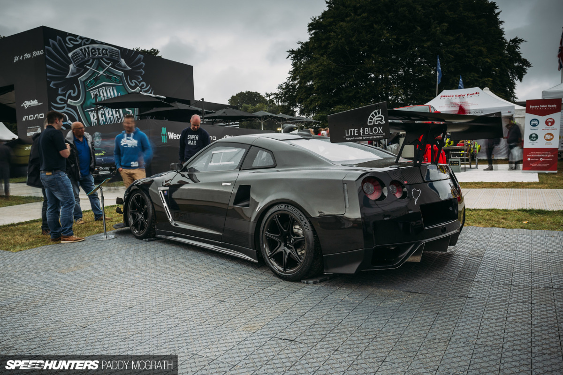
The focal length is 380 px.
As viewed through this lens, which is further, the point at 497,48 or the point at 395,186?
the point at 497,48

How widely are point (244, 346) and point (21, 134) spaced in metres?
17.1

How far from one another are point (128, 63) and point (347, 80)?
603 inches

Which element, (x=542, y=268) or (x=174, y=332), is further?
(x=542, y=268)

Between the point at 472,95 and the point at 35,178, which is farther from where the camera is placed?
the point at 472,95

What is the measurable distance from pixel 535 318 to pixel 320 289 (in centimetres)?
143

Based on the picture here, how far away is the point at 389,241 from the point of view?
2.81 meters

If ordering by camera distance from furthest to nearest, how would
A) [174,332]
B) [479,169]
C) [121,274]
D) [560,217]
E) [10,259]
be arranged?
[479,169] > [560,217] > [10,259] > [121,274] > [174,332]

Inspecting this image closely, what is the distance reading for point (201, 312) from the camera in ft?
8.82

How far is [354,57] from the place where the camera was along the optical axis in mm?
27516

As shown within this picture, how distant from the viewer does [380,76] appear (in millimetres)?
26703

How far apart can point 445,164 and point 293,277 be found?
1.76 m

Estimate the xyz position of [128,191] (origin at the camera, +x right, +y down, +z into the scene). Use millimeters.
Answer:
(-2030, 47, 5102)

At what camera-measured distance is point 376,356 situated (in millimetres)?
2031

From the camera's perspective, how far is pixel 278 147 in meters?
3.63

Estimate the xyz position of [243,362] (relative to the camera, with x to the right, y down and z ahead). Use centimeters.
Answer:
(-20, 92, 202)

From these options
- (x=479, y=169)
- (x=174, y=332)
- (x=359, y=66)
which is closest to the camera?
(x=174, y=332)

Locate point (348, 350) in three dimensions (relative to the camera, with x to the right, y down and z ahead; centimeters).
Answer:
(37, 89, 211)

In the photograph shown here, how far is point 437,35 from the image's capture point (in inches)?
992

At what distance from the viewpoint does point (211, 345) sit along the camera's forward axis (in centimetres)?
221

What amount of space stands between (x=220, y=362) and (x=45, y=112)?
1534cm

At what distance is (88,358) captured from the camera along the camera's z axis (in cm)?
208

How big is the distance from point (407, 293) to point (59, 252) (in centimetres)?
394
